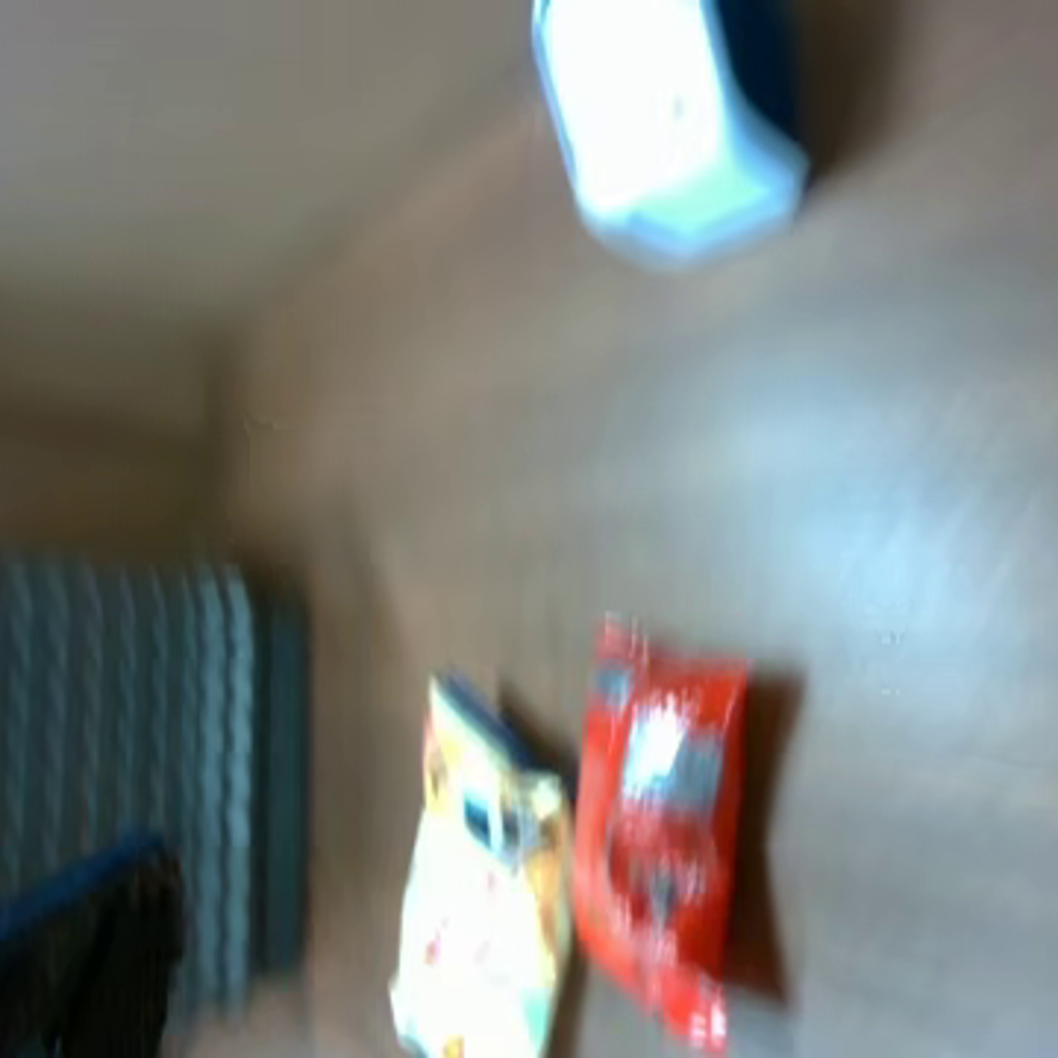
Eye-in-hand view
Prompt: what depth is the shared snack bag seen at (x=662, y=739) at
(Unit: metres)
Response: about 0.392 m

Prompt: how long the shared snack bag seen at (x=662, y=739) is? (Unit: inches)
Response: about 6.1 in

